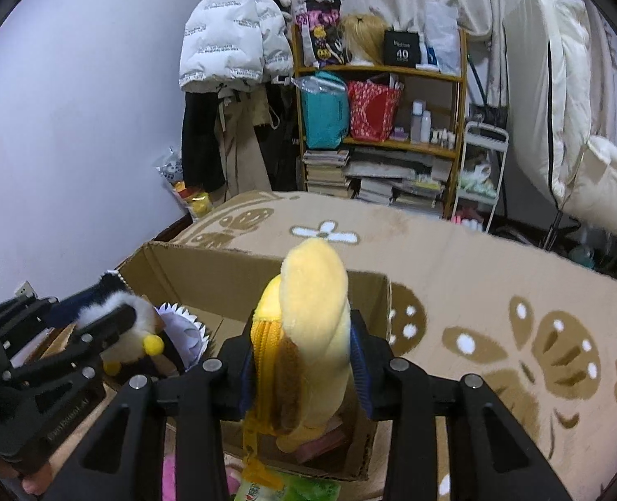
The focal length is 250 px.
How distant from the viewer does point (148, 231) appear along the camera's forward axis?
108.2 cm

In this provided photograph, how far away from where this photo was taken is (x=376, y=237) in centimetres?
40.8

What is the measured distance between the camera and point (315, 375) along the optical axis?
9.0 centimetres

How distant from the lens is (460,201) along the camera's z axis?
3.072 feet

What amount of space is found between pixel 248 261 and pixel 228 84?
0.870 meters

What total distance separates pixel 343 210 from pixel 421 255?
184mm

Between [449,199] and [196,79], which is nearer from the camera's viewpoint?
[196,79]

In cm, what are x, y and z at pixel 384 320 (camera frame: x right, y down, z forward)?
(5.1, 4.6, 16.0)

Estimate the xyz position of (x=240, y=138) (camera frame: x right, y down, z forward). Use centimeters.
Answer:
(-29.6, -48.9, 101.1)

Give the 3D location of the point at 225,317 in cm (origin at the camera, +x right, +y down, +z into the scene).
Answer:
(-9.9, 8.0, 28.4)

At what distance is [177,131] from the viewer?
3.414 ft

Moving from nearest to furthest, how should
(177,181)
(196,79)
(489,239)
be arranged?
(489,239) → (196,79) → (177,181)

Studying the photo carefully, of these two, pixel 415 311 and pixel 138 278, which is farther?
pixel 415 311

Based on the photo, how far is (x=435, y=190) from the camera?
0.995 m

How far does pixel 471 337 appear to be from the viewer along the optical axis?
0.243 m

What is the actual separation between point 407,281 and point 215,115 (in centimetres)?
97.1

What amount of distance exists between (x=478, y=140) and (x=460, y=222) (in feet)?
1.309

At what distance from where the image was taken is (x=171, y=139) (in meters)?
1.031

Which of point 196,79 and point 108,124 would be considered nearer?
point 196,79

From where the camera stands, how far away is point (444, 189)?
995mm

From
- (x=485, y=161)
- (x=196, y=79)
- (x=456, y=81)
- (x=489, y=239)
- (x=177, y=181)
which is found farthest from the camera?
(x=177, y=181)

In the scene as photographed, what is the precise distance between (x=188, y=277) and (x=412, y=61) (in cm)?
102.8

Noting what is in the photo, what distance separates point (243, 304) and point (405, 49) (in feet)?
3.389
